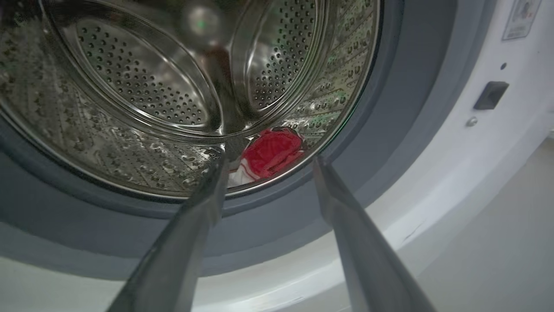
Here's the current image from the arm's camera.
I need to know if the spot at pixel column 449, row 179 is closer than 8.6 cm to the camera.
no
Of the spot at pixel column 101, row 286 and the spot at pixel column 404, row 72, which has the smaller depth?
the spot at pixel column 404, row 72
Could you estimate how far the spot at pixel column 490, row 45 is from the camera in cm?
13.8 cm
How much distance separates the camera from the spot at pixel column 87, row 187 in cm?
19.8 cm
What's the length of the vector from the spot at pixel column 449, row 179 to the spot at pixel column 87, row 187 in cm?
35.1 cm
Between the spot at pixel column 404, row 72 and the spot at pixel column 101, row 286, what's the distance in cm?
30.9 cm
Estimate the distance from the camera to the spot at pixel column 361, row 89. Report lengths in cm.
20.2 cm
